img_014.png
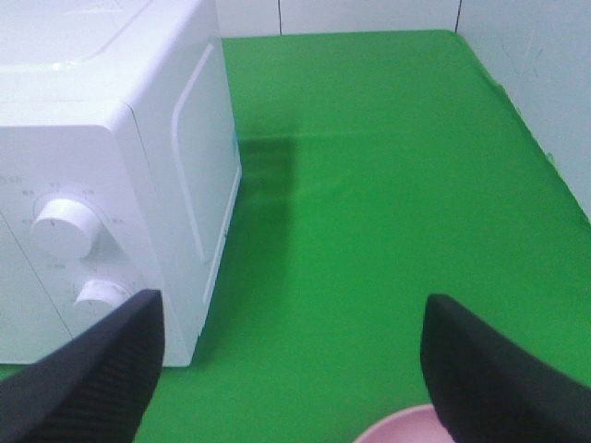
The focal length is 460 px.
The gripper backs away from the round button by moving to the right.
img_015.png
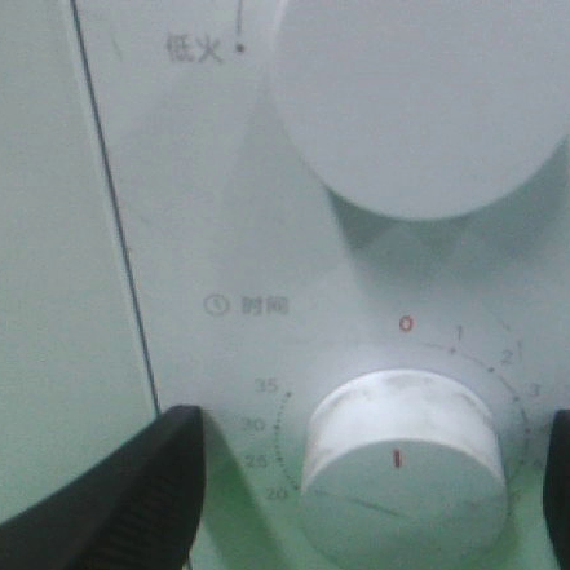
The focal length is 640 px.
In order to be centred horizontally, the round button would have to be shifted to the left.
